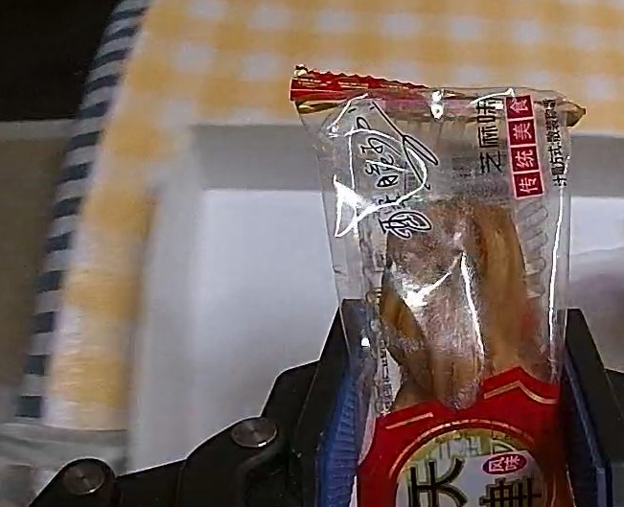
Of the spot at pixel (4, 311) and the spot at pixel (608, 90), the lower depth value goes to the spot at pixel (608, 90).
The depth at the white tray located at (229, 229) is eleven inches.
Looking through the camera, the spot at pixel (4, 65) is about twenty-three inches away.
The Euclidean distance from the spot at pixel (608, 90) to the white tray located at (229, 229) measures nine inches.
